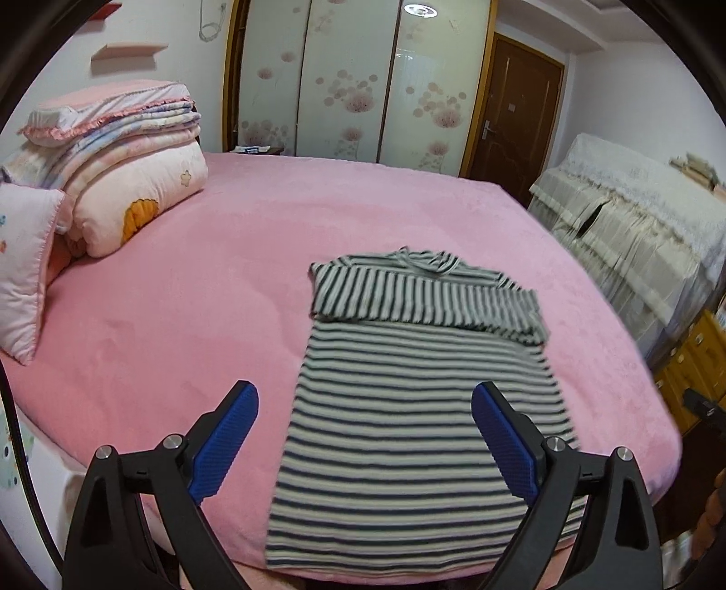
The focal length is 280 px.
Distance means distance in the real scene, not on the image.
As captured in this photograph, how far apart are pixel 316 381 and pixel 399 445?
142 millimetres

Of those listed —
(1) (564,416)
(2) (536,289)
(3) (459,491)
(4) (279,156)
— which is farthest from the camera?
(4) (279,156)

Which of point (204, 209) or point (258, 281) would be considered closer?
point (258, 281)

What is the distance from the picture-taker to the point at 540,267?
724 millimetres

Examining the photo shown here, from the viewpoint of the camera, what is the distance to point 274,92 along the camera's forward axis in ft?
5.742

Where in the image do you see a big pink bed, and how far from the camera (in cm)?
(236, 282), 52.3 cm

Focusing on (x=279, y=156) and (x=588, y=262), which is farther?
(x=279, y=156)

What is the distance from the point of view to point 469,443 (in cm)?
31.5

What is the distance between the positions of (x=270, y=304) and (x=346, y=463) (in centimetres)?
30.9

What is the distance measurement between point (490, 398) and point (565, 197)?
6.613ft

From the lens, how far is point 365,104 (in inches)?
70.95

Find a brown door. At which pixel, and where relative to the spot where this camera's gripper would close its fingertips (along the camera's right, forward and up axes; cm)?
(517, 118), offset (167.0, 199.6, 206.5)

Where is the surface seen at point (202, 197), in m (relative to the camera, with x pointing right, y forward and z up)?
(-0.615, 0.886, 0.425)

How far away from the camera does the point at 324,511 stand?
240 mm

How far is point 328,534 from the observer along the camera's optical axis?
223mm

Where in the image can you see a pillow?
(132, 191)

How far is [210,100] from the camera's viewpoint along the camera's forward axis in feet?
5.072

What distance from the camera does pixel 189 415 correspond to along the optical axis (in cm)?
29.7

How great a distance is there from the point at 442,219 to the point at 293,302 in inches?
25.65

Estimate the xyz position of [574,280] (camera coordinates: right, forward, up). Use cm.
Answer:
(67.6, 69.9, 8.9)
